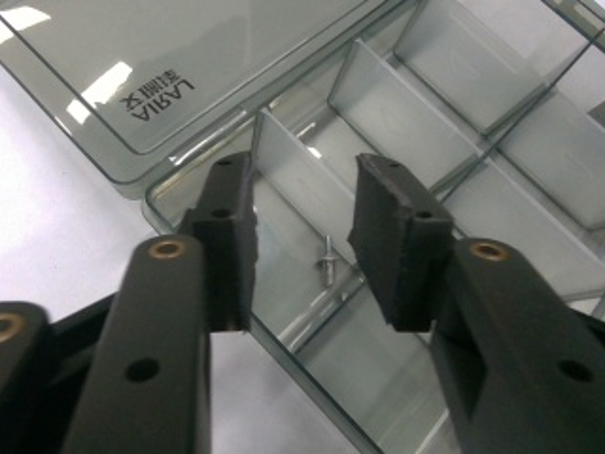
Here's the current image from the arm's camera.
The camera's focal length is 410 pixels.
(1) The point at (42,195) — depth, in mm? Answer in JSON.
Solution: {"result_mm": 154}
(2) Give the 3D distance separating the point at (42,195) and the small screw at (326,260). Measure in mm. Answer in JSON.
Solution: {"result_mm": 114}
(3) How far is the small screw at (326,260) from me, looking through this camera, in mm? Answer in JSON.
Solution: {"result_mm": 167}
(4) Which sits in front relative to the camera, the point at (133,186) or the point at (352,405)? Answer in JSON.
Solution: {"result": "point at (133,186)"}
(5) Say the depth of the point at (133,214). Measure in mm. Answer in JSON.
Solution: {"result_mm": 158}
